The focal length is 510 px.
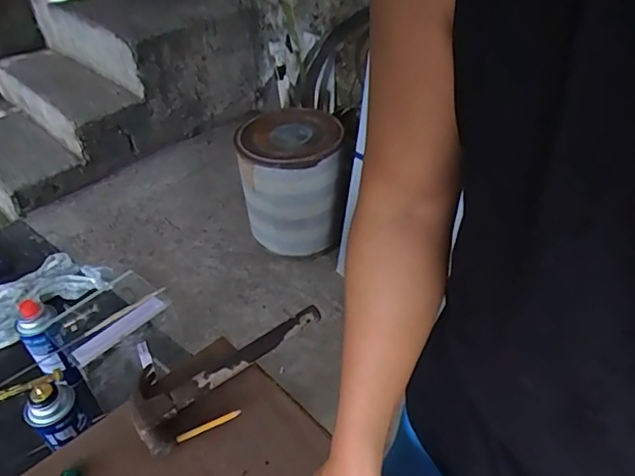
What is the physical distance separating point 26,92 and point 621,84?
2.779 metres

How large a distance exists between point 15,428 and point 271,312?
39.03 inches

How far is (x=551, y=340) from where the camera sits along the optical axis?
32.1cm

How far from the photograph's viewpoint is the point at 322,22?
230.8 centimetres

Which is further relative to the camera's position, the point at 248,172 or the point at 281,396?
the point at 248,172

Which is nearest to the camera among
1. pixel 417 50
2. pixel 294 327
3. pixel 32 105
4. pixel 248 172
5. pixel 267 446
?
pixel 417 50

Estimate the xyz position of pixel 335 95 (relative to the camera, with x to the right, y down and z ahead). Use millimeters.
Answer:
(84, -655, 2328)

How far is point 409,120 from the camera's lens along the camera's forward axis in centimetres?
34.8

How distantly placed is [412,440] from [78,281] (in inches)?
31.89

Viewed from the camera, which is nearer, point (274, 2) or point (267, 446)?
point (267, 446)

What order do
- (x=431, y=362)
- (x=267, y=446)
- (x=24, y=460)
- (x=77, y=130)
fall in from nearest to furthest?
(x=431, y=362)
(x=267, y=446)
(x=24, y=460)
(x=77, y=130)

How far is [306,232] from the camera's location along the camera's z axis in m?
1.888

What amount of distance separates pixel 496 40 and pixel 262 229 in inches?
62.93

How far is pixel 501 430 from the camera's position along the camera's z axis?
0.461 meters

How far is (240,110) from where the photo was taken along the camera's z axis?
2.869 metres

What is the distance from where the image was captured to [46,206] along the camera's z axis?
2.187 meters

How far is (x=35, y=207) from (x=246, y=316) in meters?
1.111

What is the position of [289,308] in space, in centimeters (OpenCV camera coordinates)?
(-10.1, 25.1, 180.2)

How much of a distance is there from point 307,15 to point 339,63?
262mm

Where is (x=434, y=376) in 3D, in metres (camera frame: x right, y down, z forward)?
(0.114, 0.136, 0.494)

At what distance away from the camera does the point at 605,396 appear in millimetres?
316

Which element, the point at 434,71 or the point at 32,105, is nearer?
the point at 434,71

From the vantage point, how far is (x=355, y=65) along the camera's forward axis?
2205 millimetres
